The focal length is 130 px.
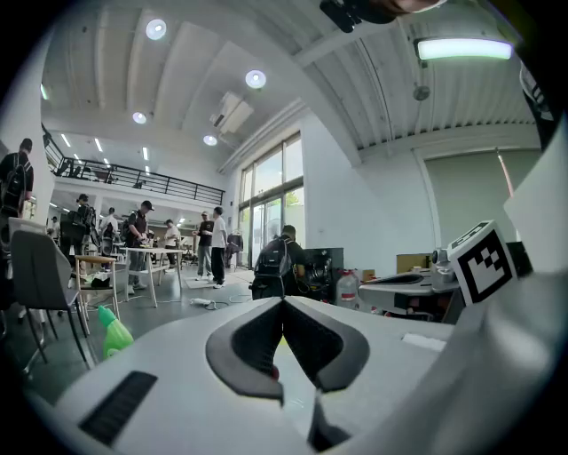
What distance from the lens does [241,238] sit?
489.4 centimetres

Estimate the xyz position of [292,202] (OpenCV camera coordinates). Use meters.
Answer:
(0.223, -0.729, 3.700)

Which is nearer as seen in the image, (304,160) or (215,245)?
(215,245)

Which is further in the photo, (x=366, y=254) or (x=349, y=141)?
(x=366, y=254)

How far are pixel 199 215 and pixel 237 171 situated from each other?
8.531 ft

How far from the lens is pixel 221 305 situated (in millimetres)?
1699

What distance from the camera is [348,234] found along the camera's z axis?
7.558ft

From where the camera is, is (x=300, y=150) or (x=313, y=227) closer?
(x=313, y=227)

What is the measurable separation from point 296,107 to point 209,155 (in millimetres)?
4489

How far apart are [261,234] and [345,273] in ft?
10.771

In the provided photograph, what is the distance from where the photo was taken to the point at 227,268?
4.793 meters

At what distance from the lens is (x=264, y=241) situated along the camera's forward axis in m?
4.361

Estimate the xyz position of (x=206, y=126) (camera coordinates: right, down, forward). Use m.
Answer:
(-3.129, -4.073, 4.146)

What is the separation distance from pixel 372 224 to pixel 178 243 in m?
4.881

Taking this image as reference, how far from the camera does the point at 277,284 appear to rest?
113.6cm

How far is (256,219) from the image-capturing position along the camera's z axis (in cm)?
472.6

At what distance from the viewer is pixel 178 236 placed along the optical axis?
11.227 feet

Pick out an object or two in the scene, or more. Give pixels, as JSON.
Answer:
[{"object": "green bottle", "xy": [112, 331]}]
